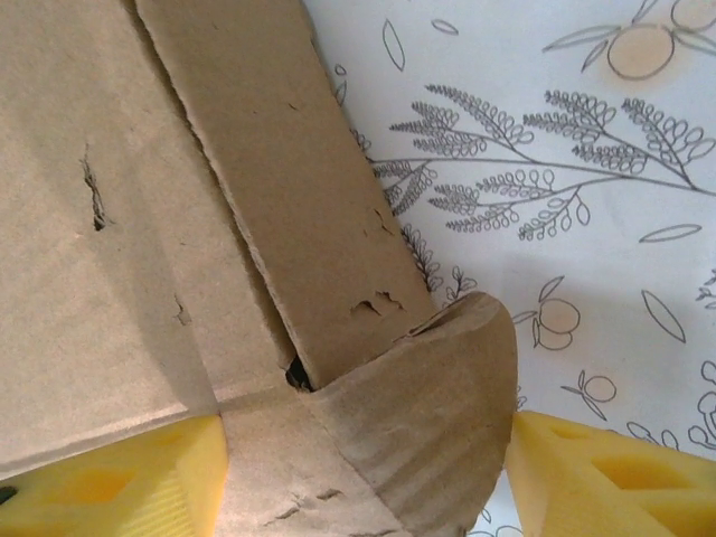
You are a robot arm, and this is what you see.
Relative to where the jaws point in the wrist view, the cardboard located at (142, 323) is 1.8 cm up.
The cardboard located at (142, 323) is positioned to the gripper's left.
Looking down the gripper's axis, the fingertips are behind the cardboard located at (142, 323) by 1.5 cm.
